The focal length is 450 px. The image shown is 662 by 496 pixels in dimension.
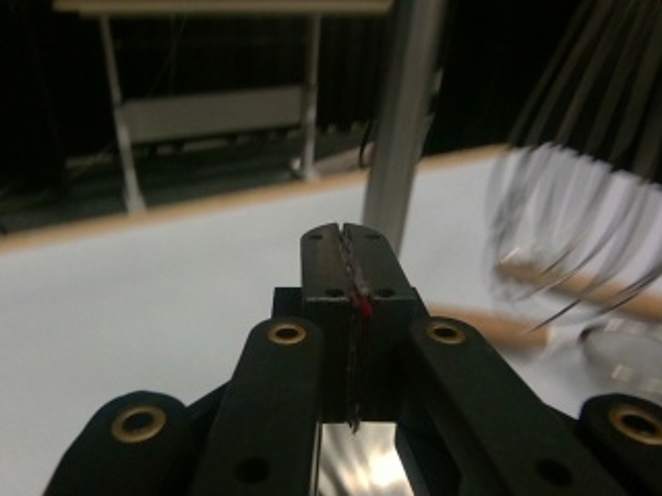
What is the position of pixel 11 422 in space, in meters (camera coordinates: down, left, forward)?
(0.096, 0.175, 0.232)

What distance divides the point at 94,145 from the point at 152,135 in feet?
1.545

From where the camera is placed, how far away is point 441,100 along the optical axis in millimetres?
1566

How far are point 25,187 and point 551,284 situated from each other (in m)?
1.908

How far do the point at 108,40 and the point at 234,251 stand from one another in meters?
1.249

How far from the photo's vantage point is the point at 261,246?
0.398 metres

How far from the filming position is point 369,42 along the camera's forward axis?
2.117 metres

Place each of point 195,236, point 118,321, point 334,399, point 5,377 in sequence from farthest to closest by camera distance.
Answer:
point 195,236
point 118,321
point 5,377
point 334,399

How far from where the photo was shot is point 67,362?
0.885 ft

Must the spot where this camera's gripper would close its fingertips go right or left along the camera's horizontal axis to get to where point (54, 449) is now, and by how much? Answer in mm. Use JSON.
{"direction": "left", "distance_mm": 146}

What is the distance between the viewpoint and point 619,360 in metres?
0.319

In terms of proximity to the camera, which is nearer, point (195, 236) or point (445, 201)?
point (195, 236)

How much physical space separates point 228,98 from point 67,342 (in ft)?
4.963

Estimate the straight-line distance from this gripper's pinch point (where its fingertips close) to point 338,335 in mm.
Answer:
32

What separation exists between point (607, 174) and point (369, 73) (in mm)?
1768

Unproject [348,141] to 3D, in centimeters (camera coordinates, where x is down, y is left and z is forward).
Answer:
(-53.9, -8.3, 228.8)

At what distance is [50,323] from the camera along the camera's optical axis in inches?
11.64

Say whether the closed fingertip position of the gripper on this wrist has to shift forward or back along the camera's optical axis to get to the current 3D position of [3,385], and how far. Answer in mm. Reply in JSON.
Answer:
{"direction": "forward", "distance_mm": 139}

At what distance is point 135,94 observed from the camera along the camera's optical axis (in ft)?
5.544

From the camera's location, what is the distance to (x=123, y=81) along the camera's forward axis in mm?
1645

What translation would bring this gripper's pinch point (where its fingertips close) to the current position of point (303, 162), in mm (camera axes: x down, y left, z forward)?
(-368, 125, 1802)

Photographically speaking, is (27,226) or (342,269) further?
(27,226)

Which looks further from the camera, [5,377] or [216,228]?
[216,228]

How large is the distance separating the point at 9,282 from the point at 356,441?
285 mm

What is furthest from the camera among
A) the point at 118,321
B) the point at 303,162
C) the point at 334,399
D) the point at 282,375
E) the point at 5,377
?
the point at 303,162

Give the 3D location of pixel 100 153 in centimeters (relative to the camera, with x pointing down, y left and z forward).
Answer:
(-41.3, 101.2, 189.3)

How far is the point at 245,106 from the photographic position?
169.1cm
